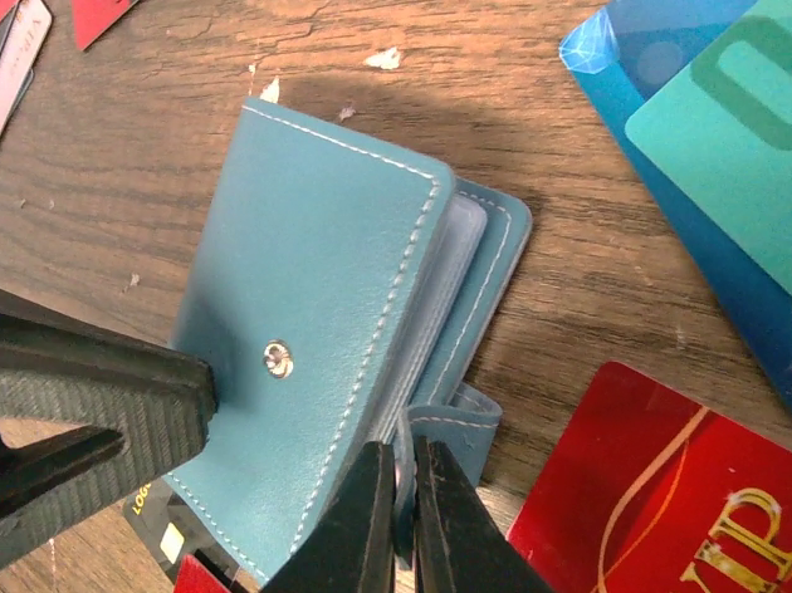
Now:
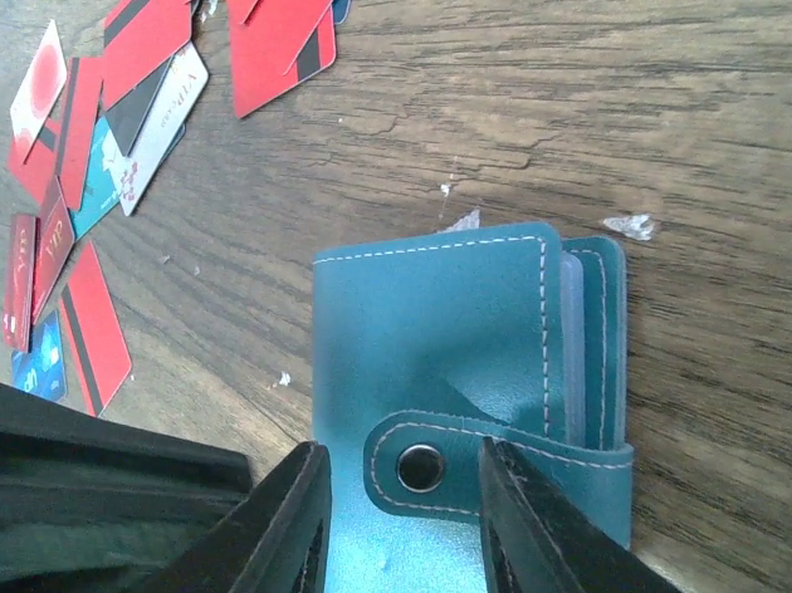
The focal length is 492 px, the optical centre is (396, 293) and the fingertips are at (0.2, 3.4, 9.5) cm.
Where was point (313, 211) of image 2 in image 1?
[150, 118]
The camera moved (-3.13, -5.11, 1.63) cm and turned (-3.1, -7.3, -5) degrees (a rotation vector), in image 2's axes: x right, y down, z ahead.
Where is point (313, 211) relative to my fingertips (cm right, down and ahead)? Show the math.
Same point in image 1: (150, 118)
Lens distortion: small
Corrected for the turn = (150, 118) rotated by (3.1, 7.3, 5) degrees = (236, 80)
Parallax in y = 80 - 211 = -131 px
Pixels from centre = 80 - 293 = -213 px
Depth = (focal length × move down - pixels from centre × move ahead) / parallax = (492 × (-5.11) - (-213) × 1.63) / (-131) = (-2514.12 - (-347.19)) / (-131) = -2166.93 / (-131) = 16.5 cm
Right of the camera = (x - centre x) × depth / focal length = (313 - 396) × 16.5 / 492 = -2.8 cm
Down from the camera = (y - centre y) × depth / focal length = (211 - 293) × 16.5 / 492 = -2.8 cm
Offset = (right, down, depth) - fingertips = (-2.8, -2.8, 16.5) - (0.2, 3.4, 9.5) = (-3.0, -6.2, 7.0) cm
Between the fingers? no
